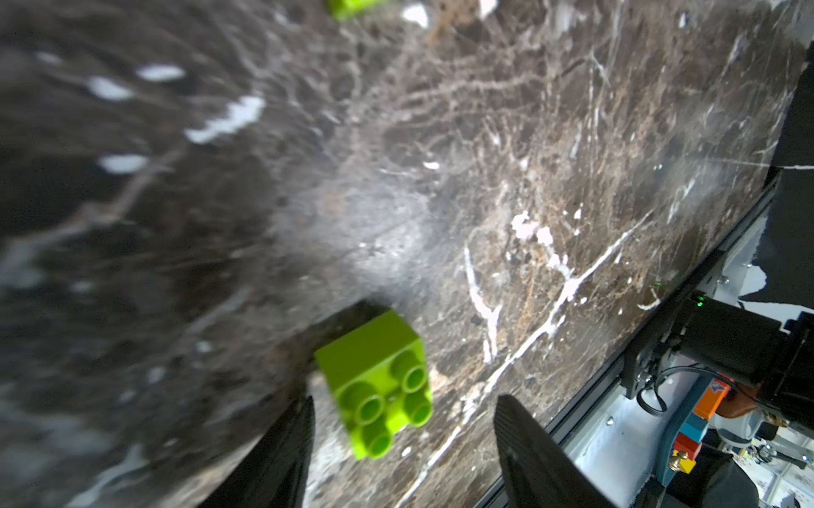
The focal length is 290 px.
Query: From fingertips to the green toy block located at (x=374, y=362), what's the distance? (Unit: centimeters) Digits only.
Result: 2.0
